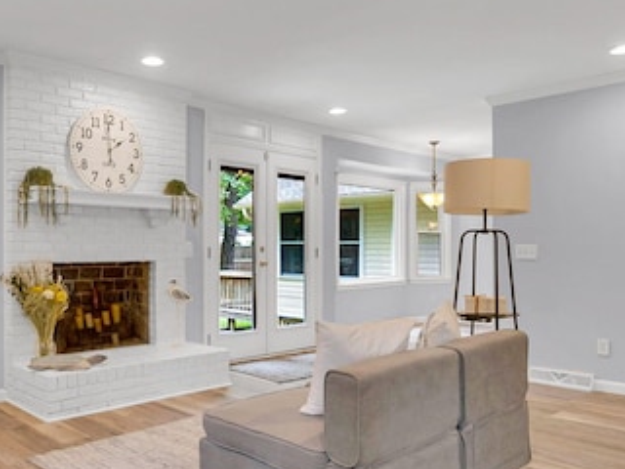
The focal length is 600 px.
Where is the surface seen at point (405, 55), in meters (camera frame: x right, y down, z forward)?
(0.64, -1.30, 4.50)

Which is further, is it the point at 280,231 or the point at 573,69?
the point at 280,231

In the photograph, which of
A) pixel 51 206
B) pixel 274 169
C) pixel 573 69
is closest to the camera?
pixel 51 206

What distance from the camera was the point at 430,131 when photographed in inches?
296

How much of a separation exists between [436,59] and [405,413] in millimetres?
3102

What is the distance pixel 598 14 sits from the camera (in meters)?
3.88

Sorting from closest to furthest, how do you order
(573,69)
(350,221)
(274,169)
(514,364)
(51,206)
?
(514,364) < (51,206) < (573,69) < (274,169) < (350,221)

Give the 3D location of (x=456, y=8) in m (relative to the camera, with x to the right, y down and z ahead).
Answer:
(0.81, -1.32, 3.65)

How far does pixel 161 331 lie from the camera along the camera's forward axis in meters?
4.97

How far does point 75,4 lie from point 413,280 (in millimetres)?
6349

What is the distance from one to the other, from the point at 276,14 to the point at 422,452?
2536 millimetres

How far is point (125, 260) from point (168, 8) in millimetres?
2219

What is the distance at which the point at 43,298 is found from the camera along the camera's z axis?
400 centimetres

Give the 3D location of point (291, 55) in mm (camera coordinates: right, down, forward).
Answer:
(-171, -1314, 4389)

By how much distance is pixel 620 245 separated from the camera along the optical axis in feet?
17.1

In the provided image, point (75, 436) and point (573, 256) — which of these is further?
point (573, 256)

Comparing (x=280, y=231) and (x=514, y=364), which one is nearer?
(x=514, y=364)

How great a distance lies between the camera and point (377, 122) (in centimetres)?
684

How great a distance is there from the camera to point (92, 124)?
176 inches

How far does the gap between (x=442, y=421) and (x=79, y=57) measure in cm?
348

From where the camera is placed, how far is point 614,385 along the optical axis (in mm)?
5185

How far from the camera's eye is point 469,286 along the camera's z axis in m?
9.63

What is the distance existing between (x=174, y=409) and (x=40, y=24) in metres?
2.74
